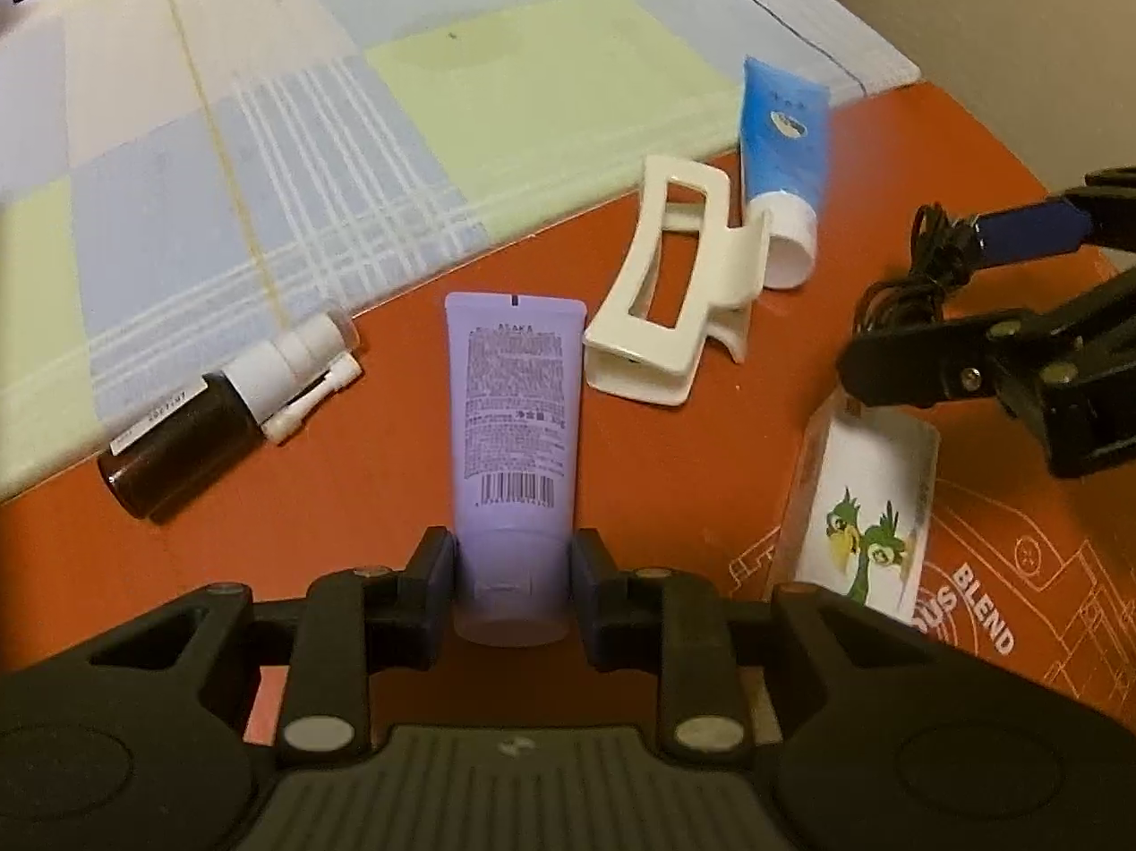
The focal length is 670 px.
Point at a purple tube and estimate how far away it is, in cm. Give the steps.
Position in the image: (513, 421)
Opposite edges: (452, 469), (576, 472)
Size in the image = √((576 − 452)² + (472 − 469)²) = 124 px
True size ≈ 3.0 cm
Depth = focal length × true size ÷ size in the image = 670 × 3.0 ÷ 124 = 16.2 cm
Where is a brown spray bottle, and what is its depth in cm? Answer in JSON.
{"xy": [222, 412], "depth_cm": 17.9}
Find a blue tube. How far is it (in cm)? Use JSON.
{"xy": [782, 142], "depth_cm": 25.1}
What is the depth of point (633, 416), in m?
0.203
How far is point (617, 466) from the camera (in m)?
0.195
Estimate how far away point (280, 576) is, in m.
0.175
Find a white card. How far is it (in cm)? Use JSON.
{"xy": [866, 501], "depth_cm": 16.4}
